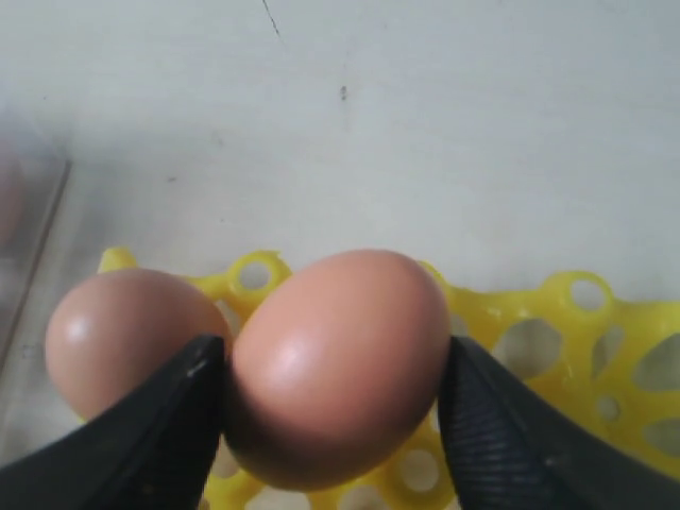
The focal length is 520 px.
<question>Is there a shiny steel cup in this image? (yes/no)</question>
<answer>no</answer>
<question>Please determine whether the surface at <174, 465> is closer to the camera than the yellow tray at <510, 319>. (yes/no)</question>
<answer>yes</answer>
<question>Does the gap between the lens and the surface at <376, 305> exceed 200 mm? (yes/no)</question>
<answer>no</answer>
<question>what depth is the brown egg at <340, 372> at</question>
<answer>about 95 mm</answer>
<question>Find the distance between the surface at <33, 266> and the camera.</question>
<answer>about 201 mm</answer>
